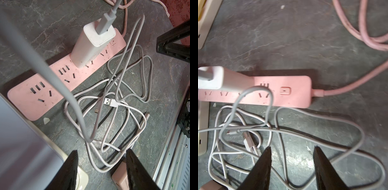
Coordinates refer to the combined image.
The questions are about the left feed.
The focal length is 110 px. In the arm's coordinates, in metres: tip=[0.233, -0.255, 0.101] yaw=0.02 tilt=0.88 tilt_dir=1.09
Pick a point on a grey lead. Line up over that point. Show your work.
Grey lead: pixel (105, 24)
Going straight down, the gripper lands at: (73, 142)
Error right in the image ≈ -0.003 m
Error up in the image ≈ 0.122 m
Image right, in the arm's axes = (cos(yaw), sin(yaw)) = (cos(0.02), sin(0.02)) = (1.000, 0.020)
Image up, in the arm's axes = (-sin(yaw), cos(yaw)) = (-0.020, 1.000)
Move = error right × image right + error up × image up = -0.003 × (1.000, 0.020) + 0.122 × (-0.020, 1.000) = (-0.005, 0.122) m
New position = tip + move = (0.233, -0.255) + (-0.005, 0.122) = (0.228, -0.133) m
Distance to move = √((-0.005)² + 0.122²) = 0.122 m
Already lined up (within 0.02 m)? 0.122 ≥ 0.02, so no
